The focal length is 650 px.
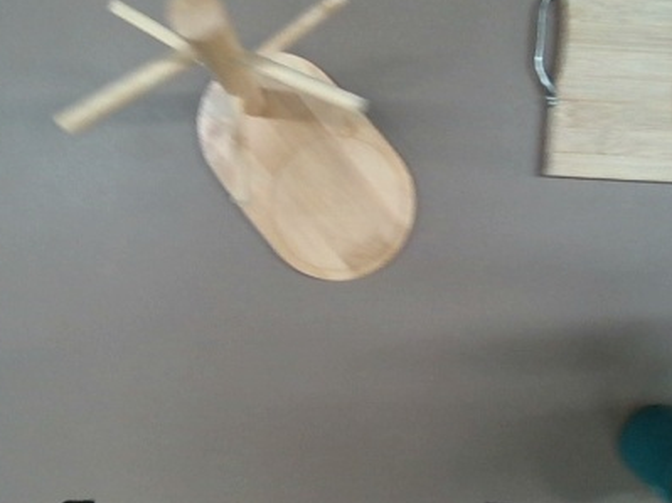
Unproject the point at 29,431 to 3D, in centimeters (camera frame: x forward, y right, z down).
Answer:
(60.3, -29.0, 17.1)

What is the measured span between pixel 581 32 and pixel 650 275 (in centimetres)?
23.0

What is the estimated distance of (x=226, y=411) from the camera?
1.997 ft

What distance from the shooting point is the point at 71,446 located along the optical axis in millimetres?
606

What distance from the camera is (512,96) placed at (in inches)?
23.44

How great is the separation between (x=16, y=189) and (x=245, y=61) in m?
0.331

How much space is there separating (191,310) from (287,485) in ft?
0.633

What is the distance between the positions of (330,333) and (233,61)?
1.013 ft

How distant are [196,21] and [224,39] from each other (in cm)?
2.3

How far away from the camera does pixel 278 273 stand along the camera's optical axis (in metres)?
0.600

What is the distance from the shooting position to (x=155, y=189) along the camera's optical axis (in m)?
0.590

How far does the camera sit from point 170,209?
592 mm

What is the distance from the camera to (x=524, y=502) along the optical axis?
2.063 feet

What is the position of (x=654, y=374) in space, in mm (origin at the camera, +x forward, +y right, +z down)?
(623, 307, 119)

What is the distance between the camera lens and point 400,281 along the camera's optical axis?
0.605 meters

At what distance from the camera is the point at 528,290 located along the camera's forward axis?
61.1 cm

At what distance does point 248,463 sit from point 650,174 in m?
0.457

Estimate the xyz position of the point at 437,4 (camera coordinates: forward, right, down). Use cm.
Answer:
(58.7, 8.8, -21.6)
